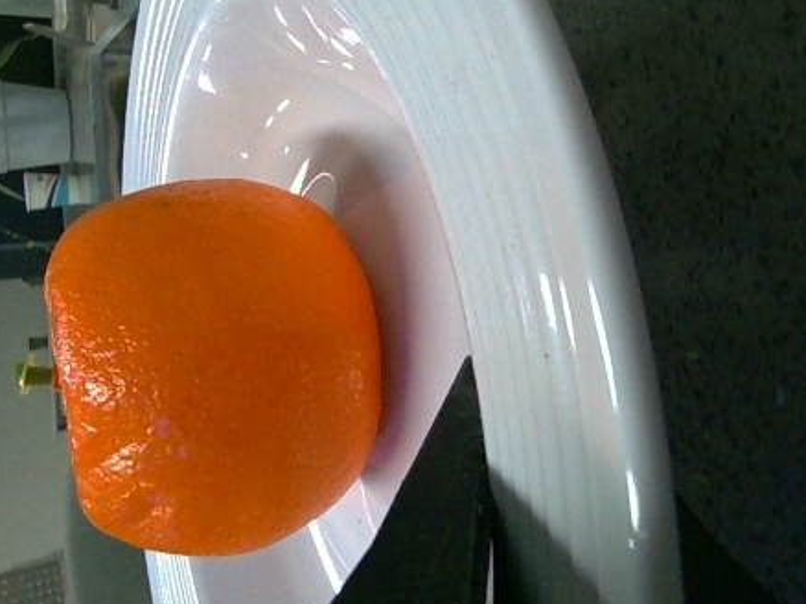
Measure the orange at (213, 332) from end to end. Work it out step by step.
Physical size ≈ 7.4 cm
Edge pixels: (192, 180), (244, 551)
Size in the image = √((244 - 192)² + (551 - 180)²) = 375 px
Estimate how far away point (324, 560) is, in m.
0.187
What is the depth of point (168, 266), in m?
0.132
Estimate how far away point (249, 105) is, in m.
0.184
